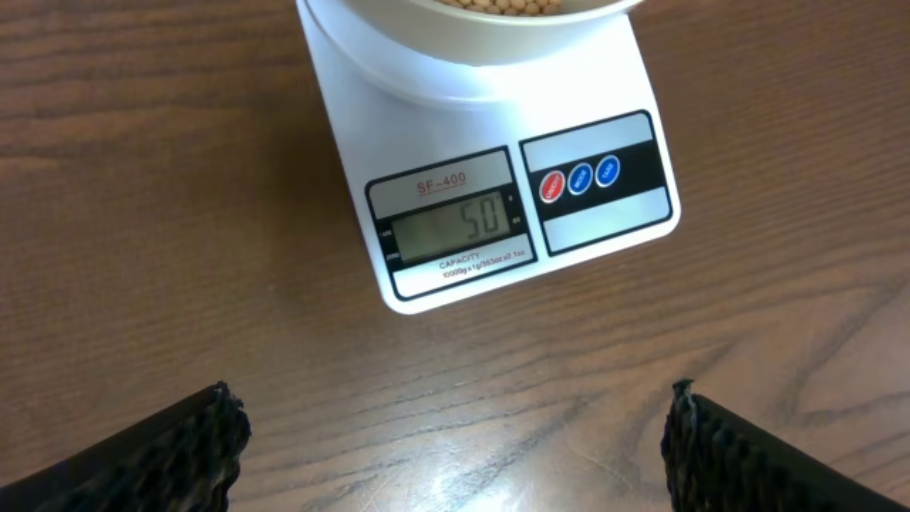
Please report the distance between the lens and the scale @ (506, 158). 8.3 inches.
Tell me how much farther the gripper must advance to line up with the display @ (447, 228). 4.8 inches.
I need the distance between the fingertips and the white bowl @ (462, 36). 4.4 inches.
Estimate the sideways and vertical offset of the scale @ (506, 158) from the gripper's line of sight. 0.9 inches right, then 0.8 inches up.
